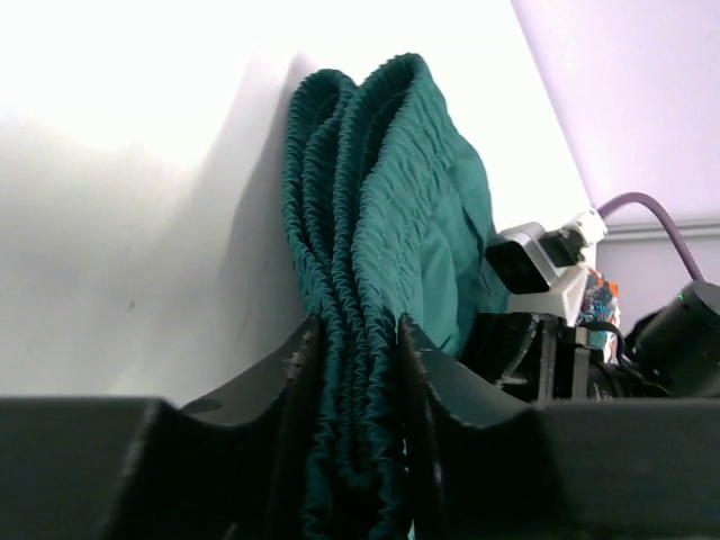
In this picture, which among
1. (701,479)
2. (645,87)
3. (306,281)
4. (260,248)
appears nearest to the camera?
(701,479)

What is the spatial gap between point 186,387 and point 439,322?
0.432 feet

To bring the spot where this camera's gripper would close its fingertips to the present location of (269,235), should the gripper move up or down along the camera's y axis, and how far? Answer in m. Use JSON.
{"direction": "up", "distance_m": 0.031}

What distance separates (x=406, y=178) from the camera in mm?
172

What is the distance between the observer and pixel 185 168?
0.160m

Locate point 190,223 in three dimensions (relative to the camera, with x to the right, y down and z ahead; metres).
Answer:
(-0.062, -0.015, 0.160)

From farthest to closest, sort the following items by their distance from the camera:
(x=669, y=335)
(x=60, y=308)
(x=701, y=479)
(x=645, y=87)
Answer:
(x=645, y=87), (x=669, y=335), (x=60, y=308), (x=701, y=479)

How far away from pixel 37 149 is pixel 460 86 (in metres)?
0.313

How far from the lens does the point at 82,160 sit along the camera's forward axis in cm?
13.2

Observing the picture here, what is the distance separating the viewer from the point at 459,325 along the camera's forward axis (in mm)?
277

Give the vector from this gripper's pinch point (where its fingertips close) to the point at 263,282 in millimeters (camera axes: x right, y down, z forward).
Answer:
(-39, -10, 38)

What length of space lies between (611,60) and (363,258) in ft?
1.776

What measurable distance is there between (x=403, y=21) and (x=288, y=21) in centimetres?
11.4

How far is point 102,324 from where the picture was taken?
0.135 metres

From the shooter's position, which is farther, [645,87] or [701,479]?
[645,87]

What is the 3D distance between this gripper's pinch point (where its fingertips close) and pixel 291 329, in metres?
0.058

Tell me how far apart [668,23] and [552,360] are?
1.440 ft

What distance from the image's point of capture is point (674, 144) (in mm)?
635

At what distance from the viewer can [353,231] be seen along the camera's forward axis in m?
0.157

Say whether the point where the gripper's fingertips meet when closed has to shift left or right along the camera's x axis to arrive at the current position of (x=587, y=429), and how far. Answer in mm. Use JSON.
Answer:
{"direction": "right", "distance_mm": 19}

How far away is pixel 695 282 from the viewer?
9.91 inches

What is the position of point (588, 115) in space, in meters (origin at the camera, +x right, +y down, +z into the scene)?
(0.323, -0.211, 0.617)

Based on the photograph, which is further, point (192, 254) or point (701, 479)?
point (192, 254)

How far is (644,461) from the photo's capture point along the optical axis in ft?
0.104

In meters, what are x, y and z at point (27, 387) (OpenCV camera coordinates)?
(-0.091, 0.034, 0.118)

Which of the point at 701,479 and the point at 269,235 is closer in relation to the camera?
the point at 701,479
